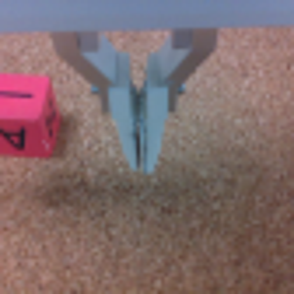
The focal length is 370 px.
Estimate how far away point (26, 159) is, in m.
0.22
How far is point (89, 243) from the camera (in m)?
0.19
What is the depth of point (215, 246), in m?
0.19
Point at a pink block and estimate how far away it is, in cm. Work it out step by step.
Location: (29, 117)
Edge pixels: (29, 78), (29, 155)
Span in the image = 155 − 78 = 77 px
Actual span ≈ 4.5 cm
Distance = focal length × actual span / span in the image = 370 × 4.5 / 77 = 21.6 cm
